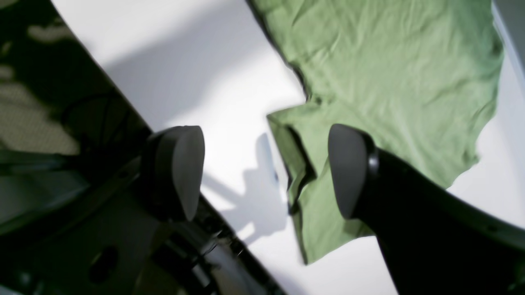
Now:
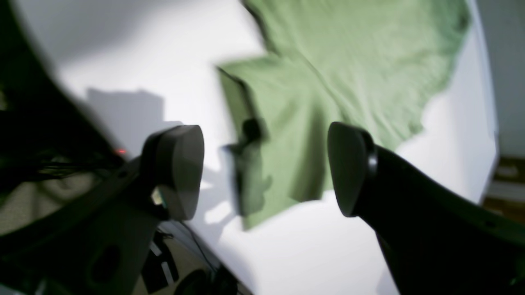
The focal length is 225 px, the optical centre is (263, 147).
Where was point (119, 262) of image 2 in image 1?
on the gripper
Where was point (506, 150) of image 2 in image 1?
out of view
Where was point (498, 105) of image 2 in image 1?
out of view
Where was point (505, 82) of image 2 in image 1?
out of view
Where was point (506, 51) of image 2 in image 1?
out of view
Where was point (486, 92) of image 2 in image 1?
out of view
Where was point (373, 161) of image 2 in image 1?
on the gripper
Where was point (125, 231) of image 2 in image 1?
on the gripper
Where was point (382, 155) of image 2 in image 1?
on the gripper
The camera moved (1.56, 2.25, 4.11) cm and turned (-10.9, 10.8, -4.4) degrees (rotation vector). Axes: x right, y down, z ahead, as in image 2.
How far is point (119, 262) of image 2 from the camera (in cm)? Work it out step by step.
In image 1: it moves with the camera, so can't triangulate
Depth by eye ≈ 6.5 cm
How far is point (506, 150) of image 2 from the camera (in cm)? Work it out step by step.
In image 1: out of view, so can't triangulate
Depth by eye ≈ 69.2 cm
